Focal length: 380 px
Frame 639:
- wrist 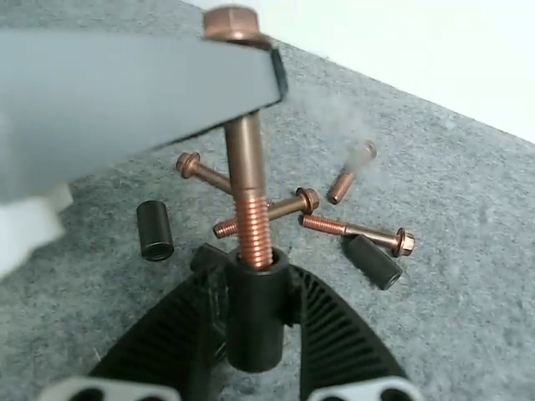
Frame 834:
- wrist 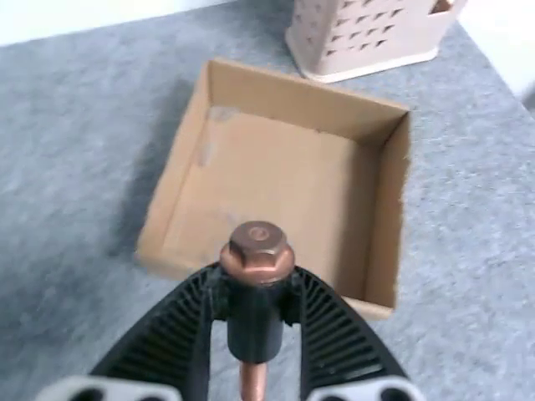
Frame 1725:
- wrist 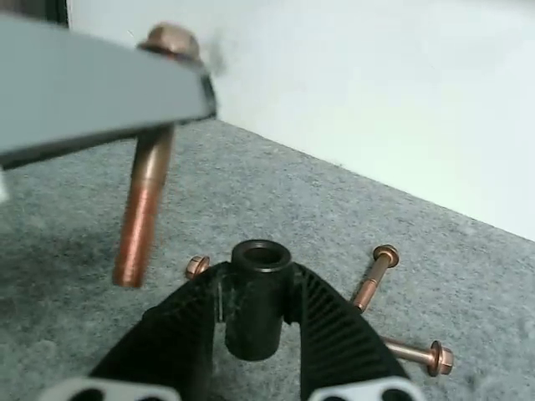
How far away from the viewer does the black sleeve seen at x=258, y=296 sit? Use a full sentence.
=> In camera coordinates, the black sleeve seen at x=258, y=296 has a depth of 116 millimeters.
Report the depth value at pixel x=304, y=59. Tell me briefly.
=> The camera sees pixel x=304, y=59 at a depth of 457 millimeters.
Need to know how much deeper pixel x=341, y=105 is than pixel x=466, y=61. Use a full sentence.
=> The distance from the camera to pixel x=341, y=105 exceeds that to pixel x=466, y=61 by 82 millimeters.
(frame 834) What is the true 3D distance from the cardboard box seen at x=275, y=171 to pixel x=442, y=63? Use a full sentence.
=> In the real scene, the cardboard box seen at x=275, y=171 and pixel x=442, y=63 are separated by 214 millimeters, point to point.
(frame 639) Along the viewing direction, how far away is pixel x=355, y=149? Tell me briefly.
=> The camera is separated from pixel x=355, y=149 by 326 millimeters.
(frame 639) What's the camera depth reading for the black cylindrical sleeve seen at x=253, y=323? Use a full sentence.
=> The black cylindrical sleeve seen at x=253, y=323 has a depth from the camera of 114 millimeters.
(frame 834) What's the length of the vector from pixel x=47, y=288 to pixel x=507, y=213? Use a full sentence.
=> In the real scene, pixel x=47, y=288 and pixel x=507, y=213 are separated by 348 millimeters, point to point.
